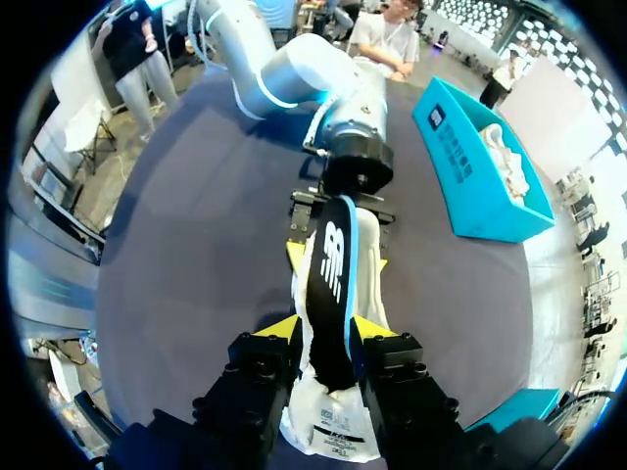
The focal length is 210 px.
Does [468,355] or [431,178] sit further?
[431,178]

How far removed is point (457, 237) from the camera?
33.3 centimetres

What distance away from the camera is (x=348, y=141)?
7.62 inches

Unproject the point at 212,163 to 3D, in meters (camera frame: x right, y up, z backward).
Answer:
(-0.196, 0.132, -0.293)

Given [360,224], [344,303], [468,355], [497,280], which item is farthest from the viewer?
[497,280]

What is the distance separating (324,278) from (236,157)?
10.55 inches

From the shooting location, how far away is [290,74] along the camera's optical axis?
8.09 inches

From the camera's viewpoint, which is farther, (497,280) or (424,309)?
(497,280)

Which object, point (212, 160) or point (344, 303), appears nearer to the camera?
point (344, 303)

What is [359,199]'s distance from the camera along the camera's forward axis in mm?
247

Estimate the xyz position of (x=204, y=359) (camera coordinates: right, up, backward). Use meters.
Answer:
(-0.157, -0.152, -0.196)

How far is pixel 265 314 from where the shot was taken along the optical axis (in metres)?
0.235

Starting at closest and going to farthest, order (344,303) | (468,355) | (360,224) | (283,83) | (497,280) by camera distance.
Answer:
(344,303)
(360,224)
(283,83)
(468,355)
(497,280)

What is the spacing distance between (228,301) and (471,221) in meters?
0.392

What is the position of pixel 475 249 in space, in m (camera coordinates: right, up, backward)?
(0.296, -0.017, -0.335)

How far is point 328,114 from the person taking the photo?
257mm

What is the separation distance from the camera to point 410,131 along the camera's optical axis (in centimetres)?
42.0

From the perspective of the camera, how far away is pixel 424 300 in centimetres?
27.9

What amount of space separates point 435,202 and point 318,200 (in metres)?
0.241

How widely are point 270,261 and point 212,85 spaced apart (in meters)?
0.527

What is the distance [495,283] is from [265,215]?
1.497ft

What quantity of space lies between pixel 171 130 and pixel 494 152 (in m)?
0.762

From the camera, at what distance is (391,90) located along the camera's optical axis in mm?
496
